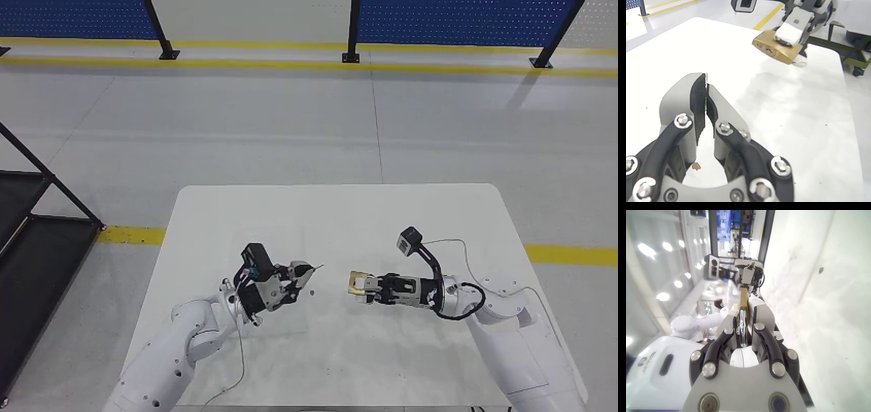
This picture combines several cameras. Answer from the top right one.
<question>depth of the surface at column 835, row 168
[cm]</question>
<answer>roughly 29.1 centimeters</answer>
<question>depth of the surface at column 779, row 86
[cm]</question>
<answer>roughly 41.4 centimeters</answer>
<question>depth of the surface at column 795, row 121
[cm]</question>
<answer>roughly 34.3 centimeters</answer>
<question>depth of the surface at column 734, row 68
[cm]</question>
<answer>roughly 42.9 centimeters</answer>
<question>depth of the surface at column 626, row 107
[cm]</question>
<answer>roughly 26.0 centimeters</answer>
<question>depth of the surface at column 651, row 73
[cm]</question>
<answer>roughly 34.0 centimeters</answer>
